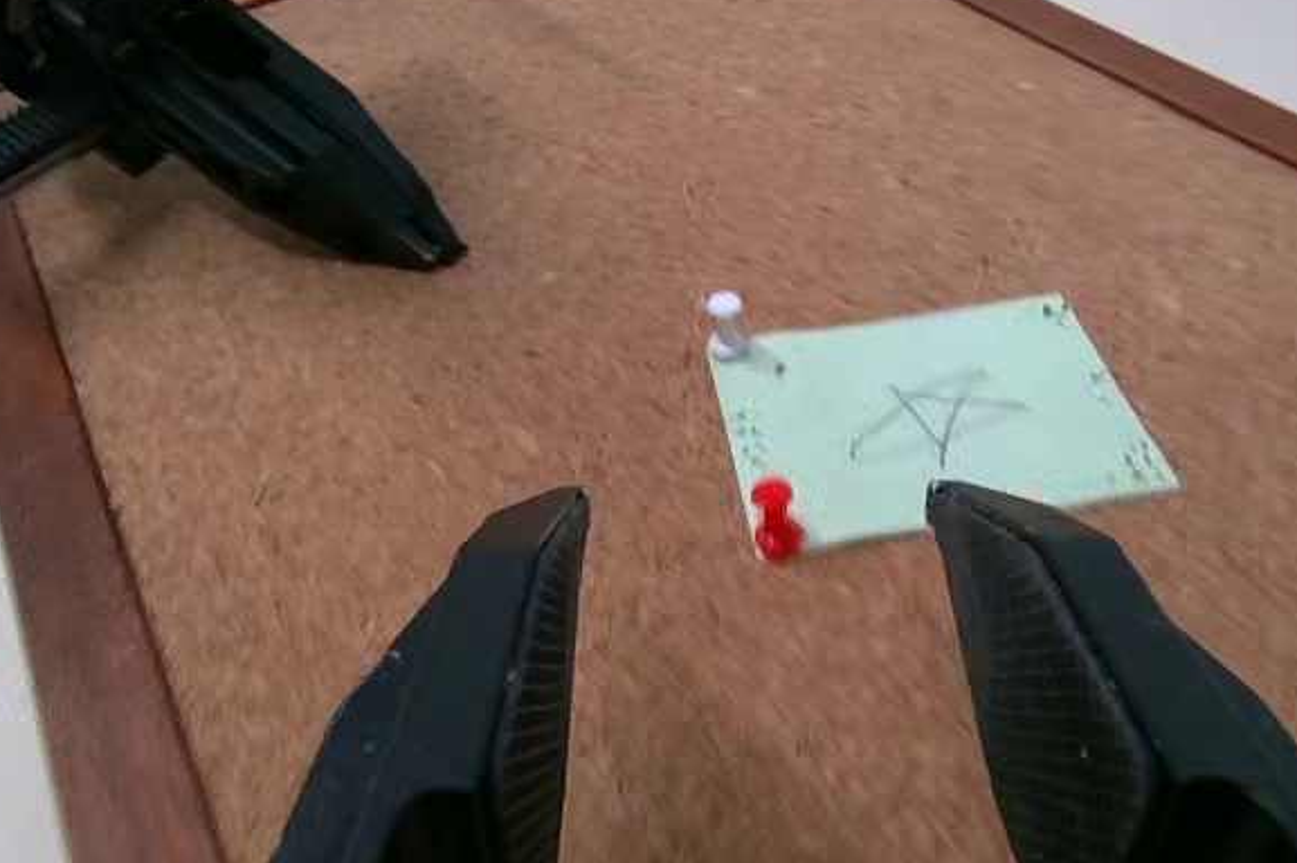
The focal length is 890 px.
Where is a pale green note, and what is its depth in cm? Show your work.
Position in the image: (942, 423)
Edges: (729, 444), (1112, 380)
Size in pixels = sqrt((1112 - 729)**2 + (444 - 380)**2) = 388 px
Actual size ~ 7.6 cm
Depth = focal length * actual size / size in pixels = 890 * 7.6 / 388 = 17.4 cm
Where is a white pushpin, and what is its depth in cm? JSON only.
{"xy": [727, 324], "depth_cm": 17.1}
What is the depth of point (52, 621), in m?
0.149
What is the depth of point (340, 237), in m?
0.197
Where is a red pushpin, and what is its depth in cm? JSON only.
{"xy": [774, 522], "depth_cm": 15.2}
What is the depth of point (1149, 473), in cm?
15.8
